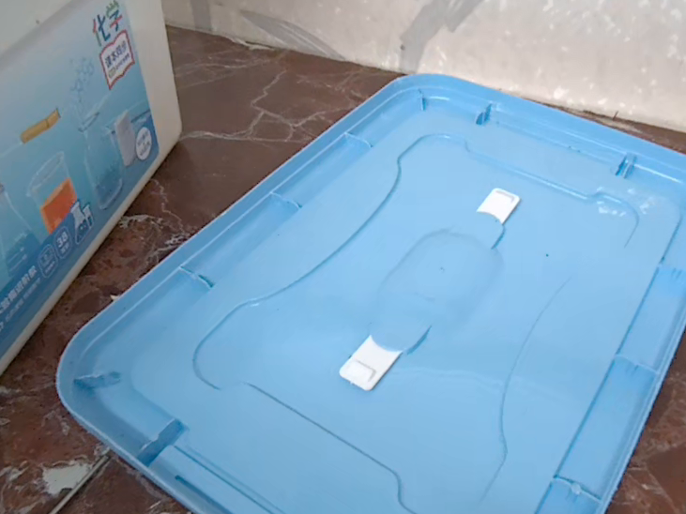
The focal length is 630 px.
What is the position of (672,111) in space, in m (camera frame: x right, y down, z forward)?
(0.261, -0.107, 0.480)

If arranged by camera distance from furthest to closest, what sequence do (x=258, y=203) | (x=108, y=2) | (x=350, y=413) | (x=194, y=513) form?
1. (x=258, y=203)
2. (x=108, y=2)
3. (x=350, y=413)
4. (x=194, y=513)

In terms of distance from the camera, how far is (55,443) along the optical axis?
0.979 feet

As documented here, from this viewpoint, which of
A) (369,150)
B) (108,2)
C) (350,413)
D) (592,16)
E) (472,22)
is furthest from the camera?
(472,22)

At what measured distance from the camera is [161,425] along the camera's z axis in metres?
0.29

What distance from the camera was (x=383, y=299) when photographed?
338 millimetres

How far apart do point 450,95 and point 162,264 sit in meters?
0.24

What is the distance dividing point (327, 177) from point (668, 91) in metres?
0.28

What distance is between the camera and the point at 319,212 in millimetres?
391

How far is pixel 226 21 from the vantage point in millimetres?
619

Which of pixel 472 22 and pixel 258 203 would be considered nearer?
pixel 258 203

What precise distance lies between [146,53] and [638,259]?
306 millimetres

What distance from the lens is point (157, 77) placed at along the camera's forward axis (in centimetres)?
41.3

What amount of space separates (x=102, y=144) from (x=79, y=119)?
25mm

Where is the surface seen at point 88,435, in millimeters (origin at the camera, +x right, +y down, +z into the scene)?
(-113, 77, 301)

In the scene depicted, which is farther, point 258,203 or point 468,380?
point 258,203

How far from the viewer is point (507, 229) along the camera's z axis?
0.37 meters

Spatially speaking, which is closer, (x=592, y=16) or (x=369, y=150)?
(x=369, y=150)

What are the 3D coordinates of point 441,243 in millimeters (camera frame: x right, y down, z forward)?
(59, -6, 365)

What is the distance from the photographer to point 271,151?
45.2 cm

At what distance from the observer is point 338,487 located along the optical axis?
0.26 m

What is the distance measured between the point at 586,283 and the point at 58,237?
27.6 cm

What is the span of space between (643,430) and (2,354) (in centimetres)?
30.1
